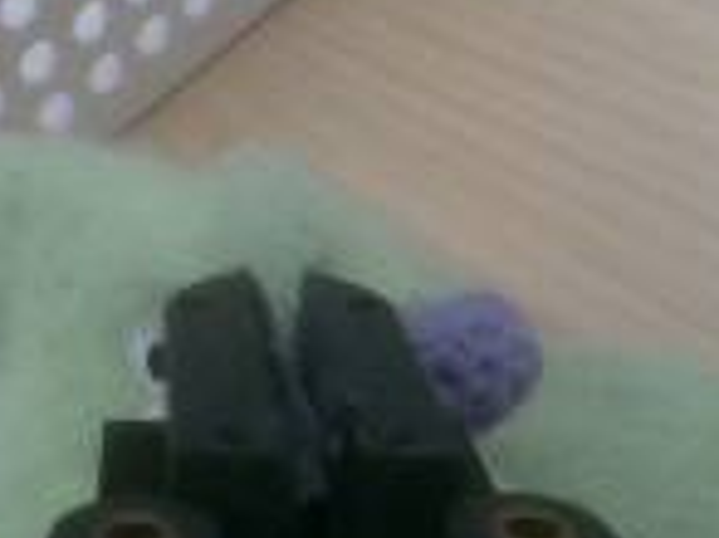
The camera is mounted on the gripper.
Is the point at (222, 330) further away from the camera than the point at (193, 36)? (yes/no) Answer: No.
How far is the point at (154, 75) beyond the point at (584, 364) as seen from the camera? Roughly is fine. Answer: Around 7 centimeters.
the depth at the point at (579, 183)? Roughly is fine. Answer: Around 24 centimeters.
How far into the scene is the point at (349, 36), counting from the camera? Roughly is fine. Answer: Around 27 centimeters.
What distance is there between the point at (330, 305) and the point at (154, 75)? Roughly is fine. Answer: Around 16 centimeters.
